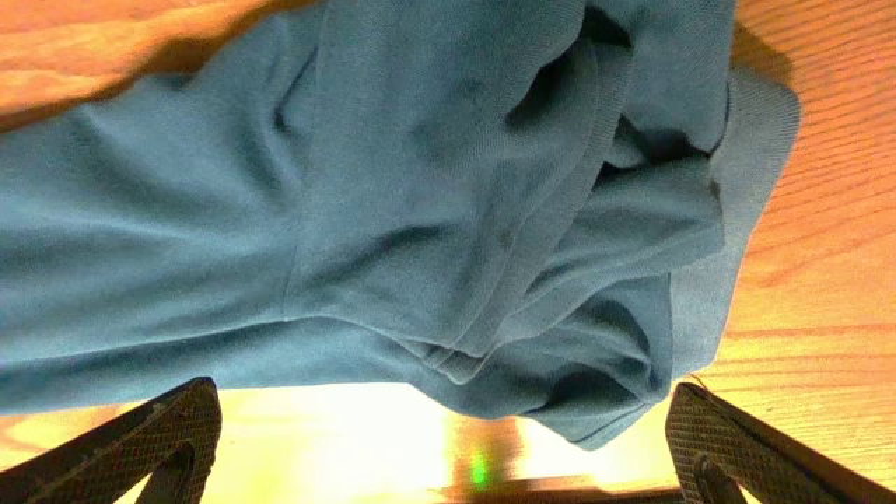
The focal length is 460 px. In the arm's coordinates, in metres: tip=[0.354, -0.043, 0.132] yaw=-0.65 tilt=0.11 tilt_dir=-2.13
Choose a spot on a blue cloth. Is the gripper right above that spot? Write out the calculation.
Blue cloth: at (434, 200)
Spot straight below the gripper: (443, 188)
Offset right in the picture ≈ -0.004 m
Offset up in the picture ≈ -0.007 m
Picture right, in the arm's axes = (cos(yaw), sin(yaw)) = (cos(-0.65), sin(-0.65)) = (0.796, -0.605)
Picture up, in the arm's axes = (-sin(yaw), cos(yaw)) = (0.605, 0.796)
Move = offset right × picture right + offset up × picture up = -0.004 × (0.796, -0.605) + (-0.007) × (0.605, 0.796) = (-0.007, -0.003) m
Goal = tip + move = (0.354, -0.043) + (-0.007, -0.003) = (0.347, -0.046) m
Distance to move = √((-0.007)² + (-0.003)²) = 0.008 m
Lined up (within 0.02 m)? 0.008 < 0.02, so yes
